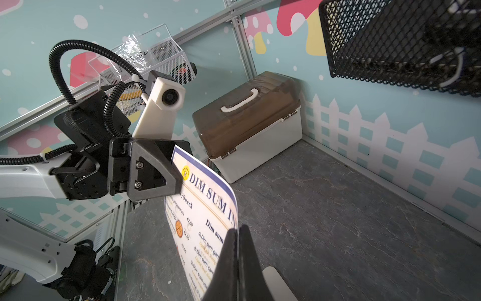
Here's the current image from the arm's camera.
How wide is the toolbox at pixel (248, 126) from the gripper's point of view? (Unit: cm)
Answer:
31.8
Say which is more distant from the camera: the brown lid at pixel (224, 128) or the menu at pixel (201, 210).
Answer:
brown lid
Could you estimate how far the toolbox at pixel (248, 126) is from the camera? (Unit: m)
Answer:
0.500
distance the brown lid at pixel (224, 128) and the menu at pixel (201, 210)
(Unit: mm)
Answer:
357
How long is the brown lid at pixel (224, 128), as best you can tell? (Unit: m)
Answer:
0.313
